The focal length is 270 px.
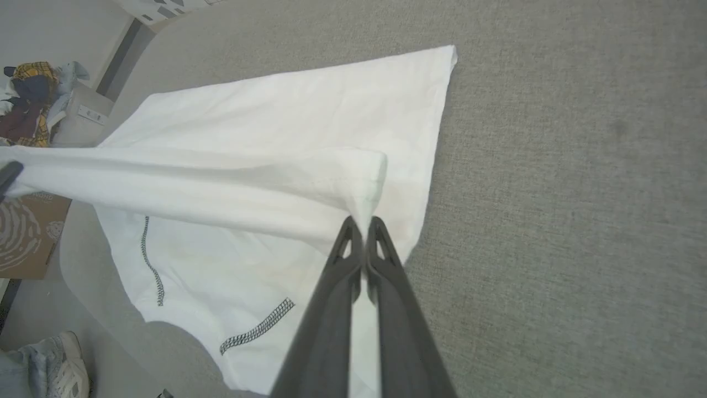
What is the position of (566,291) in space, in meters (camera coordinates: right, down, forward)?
(0.100, 0.044, 0.126)

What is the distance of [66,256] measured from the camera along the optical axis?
406mm

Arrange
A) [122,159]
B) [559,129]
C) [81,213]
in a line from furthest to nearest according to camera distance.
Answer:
[81,213] > [122,159] > [559,129]

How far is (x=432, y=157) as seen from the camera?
0.168 metres

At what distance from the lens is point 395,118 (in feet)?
0.611

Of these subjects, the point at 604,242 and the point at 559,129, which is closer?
the point at 604,242

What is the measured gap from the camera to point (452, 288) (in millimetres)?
146

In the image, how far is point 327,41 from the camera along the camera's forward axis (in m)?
0.250

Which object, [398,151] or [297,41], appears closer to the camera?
[398,151]

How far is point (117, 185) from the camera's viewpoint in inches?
8.63

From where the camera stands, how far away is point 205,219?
18.4 cm

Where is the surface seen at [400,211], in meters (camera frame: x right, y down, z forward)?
(0.028, 0.009, 0.162)

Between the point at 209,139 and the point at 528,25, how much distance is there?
265 millimetres

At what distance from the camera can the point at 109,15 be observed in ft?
5.040

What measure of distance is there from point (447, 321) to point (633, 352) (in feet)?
0.254

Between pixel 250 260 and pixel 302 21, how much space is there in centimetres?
24.4

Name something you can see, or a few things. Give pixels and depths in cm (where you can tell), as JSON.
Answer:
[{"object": "garment", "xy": [276, 121], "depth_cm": 22.9}, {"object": "shoe", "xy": [70, 370]}]

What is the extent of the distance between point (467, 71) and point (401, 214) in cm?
10.7
